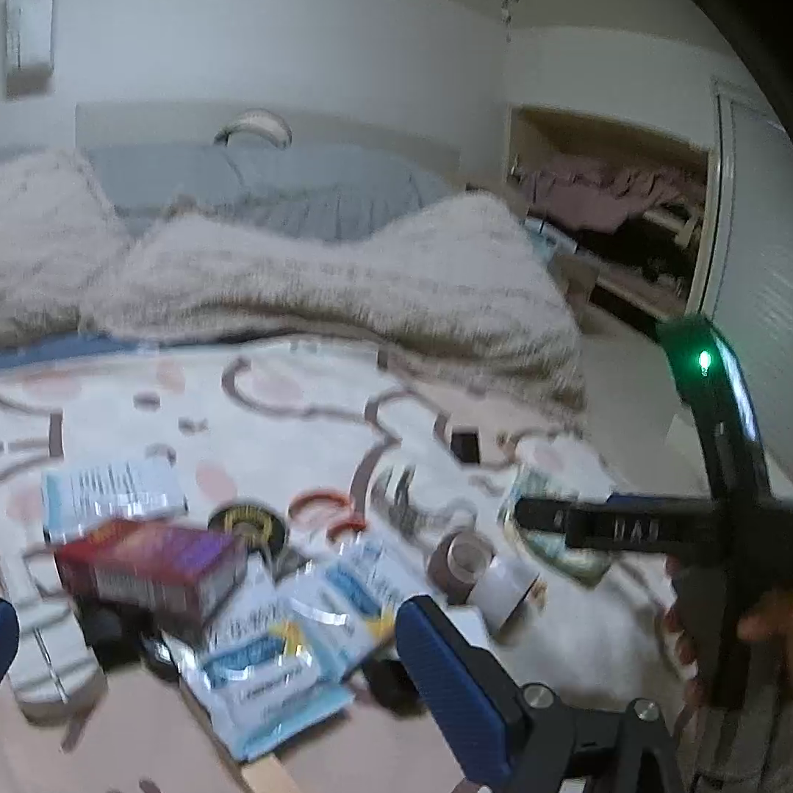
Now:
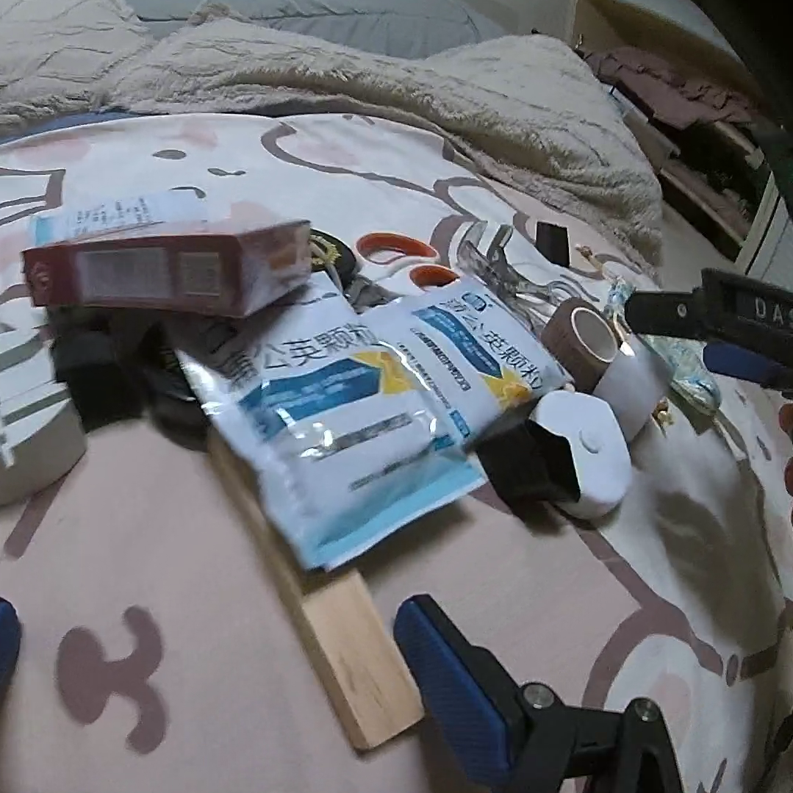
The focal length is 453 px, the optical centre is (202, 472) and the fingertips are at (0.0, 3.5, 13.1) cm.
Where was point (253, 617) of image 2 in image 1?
[213, 781]
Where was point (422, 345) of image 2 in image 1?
[324, 604]
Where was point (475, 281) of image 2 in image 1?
[378, 529]
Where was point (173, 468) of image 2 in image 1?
[161, 699]
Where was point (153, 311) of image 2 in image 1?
[146, 608]
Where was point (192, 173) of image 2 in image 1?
[166, 427]
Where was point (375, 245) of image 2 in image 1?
[304, 502]
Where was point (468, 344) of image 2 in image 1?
[359, 596]
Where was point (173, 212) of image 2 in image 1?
[152, 482]
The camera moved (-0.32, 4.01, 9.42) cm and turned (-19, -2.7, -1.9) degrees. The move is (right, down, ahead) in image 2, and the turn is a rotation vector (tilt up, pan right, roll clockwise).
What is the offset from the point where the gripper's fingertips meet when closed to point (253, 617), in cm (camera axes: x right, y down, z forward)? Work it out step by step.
Match in image 1: (213, 781)
Lens distortion: too large to triangulate
Depth by eye ≈ 11.1 cm
Right of the camera ≈ 1.3 cm
Down from the camera ≈ 3.7 cm
From the fingertips = (right, down, depth) − fingertips = (1.3, 3.7, 11.1) − (0.0, 3.5, 13.1) = (1.3, 0.2, -2.0) cm
Between the fingers? yes
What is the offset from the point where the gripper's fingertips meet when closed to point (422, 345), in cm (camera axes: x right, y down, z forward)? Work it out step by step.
Match in image 1: (324, 604)
Lens distortion: too large to triangulate
Depth by eye ≈ 14.4 cm
Right of the camera ≈ 7.9 cm
Down from the camera ≈ -4.5 cm
From the fingertips = (right, down, depth) − fingertips = (7.9, -4.5, 14.4) − (0.0, 3.5, 13.1) = (7.9, -8.0, 1.3) cm
Between the fingers? no
